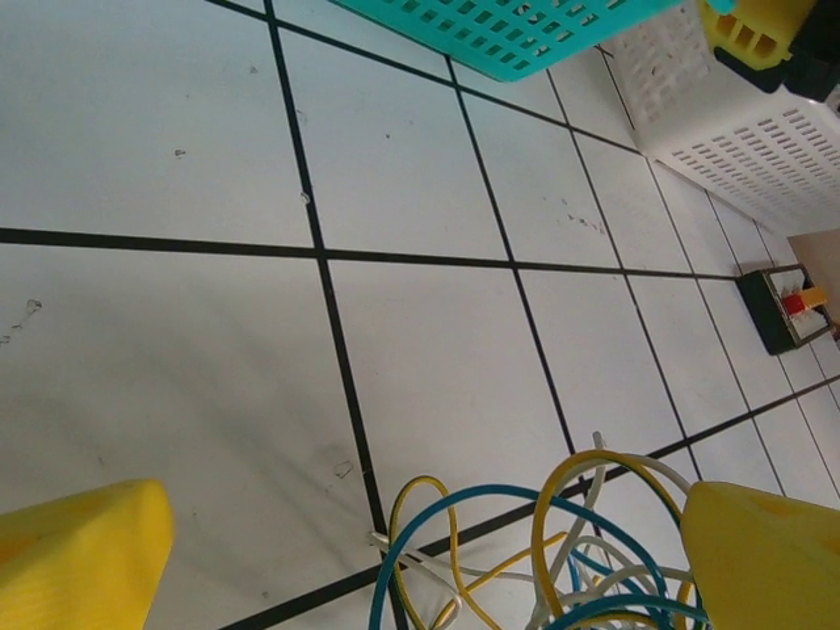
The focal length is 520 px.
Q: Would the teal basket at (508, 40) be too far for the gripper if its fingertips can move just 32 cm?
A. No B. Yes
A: A
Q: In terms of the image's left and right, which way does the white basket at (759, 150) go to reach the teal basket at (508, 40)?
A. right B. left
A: B
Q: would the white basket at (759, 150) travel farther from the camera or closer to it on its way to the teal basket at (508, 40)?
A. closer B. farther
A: A
